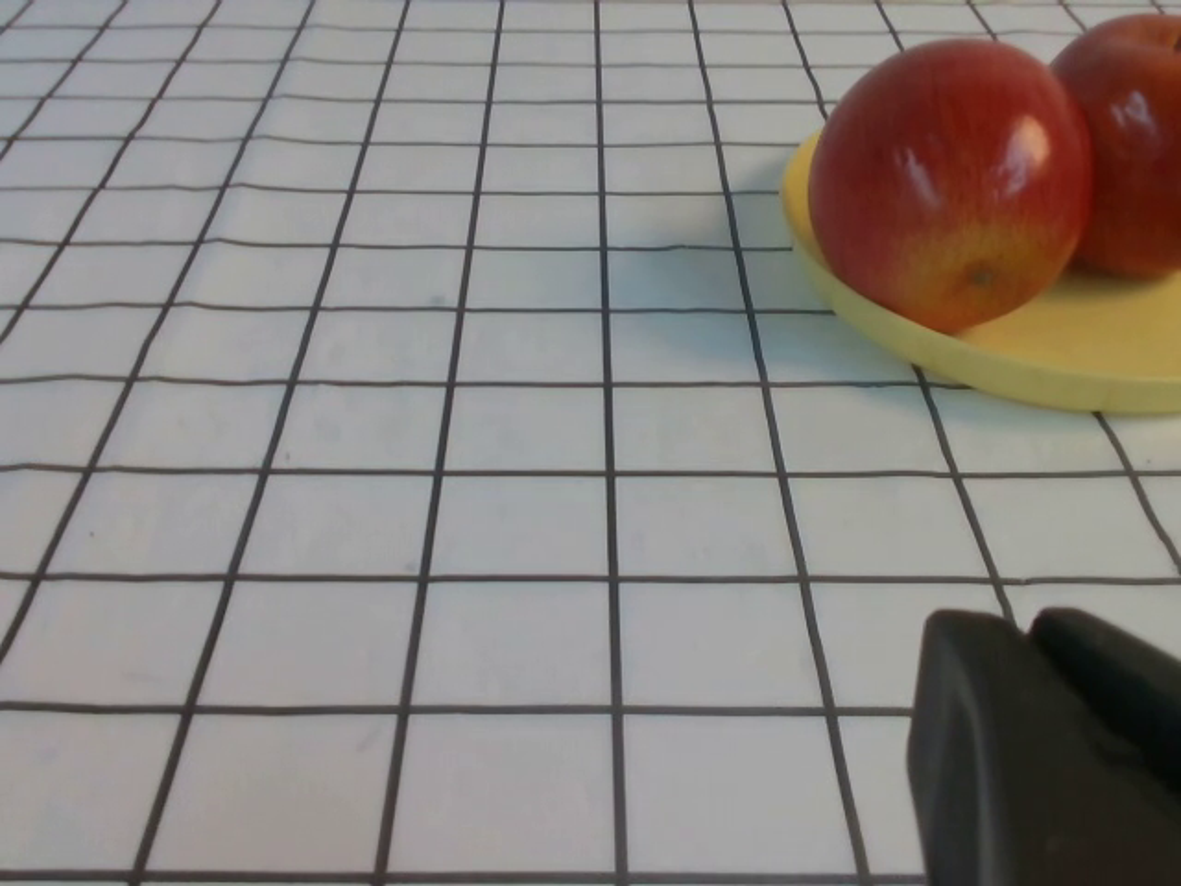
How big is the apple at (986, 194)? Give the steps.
Real span ~ 7.9 cm
Edges: (831, 117), (1079, 241)
Apparent span = sqrt((1079 - 831)**2 + (241 - 117)**2) = 277 px
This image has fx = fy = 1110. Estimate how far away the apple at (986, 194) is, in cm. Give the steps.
Distance = focal length * real span / apparent span = 1110 * 7.9 / 277 = 31.7 cm
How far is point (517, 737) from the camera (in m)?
0.247
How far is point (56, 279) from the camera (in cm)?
38.4
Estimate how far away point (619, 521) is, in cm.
29.8
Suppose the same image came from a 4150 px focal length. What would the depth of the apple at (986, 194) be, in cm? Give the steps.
Distance = focal length * real span / apparent span = 4150 * 7.9 / 277 = 118.4 cm
